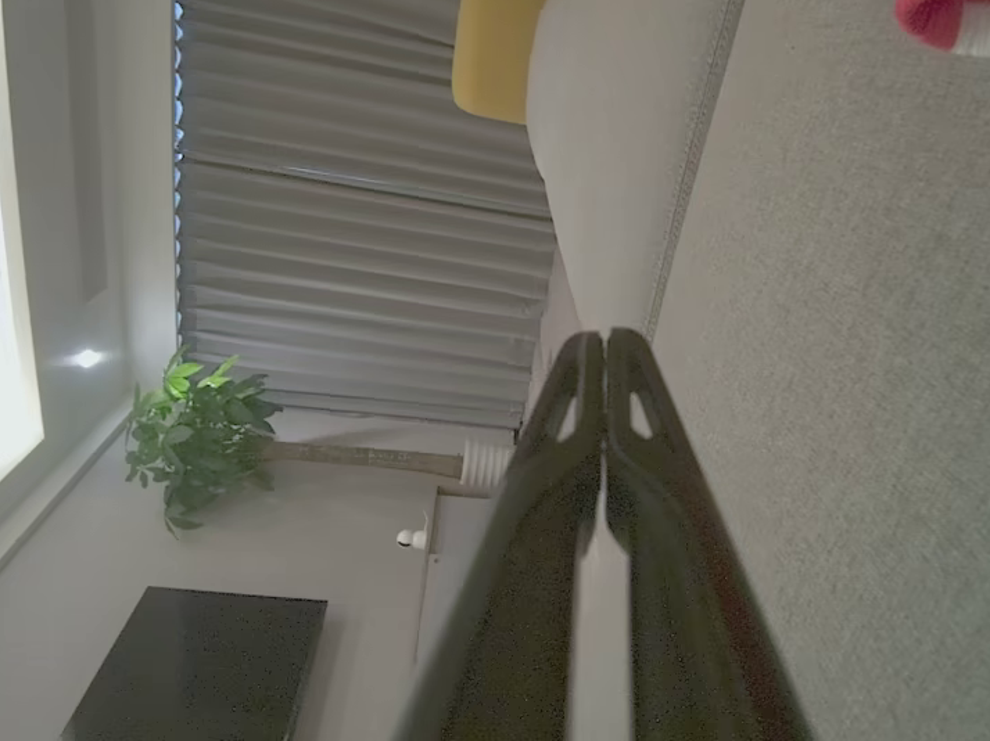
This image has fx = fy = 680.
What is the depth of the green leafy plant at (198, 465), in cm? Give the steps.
True span ≈ 79.6 cm
Endpoints: (194, 528), (205, 369)
Span in the image = sqrt((205 - 194)^2 + (528 - 369)^2) = 159 px
Depth = focal length * true span / span in the image = 680 * 79.6 / 159 = 340.4 cm
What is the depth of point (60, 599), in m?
2.600
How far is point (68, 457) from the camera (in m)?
3.260
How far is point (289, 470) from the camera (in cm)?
354.4
